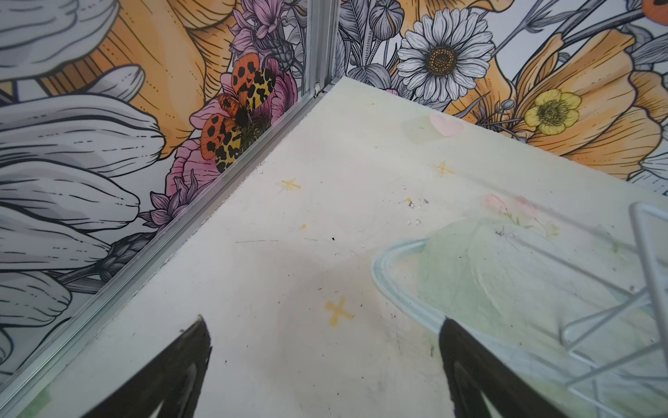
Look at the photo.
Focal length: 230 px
**For the dish rack @ [581, 330], what's the left/right correction for the gripper?**
22.7 centimeters right

**What's the remaining forward stroke to the dish rack @ [581, 330]?**
about 7.3 centimeters

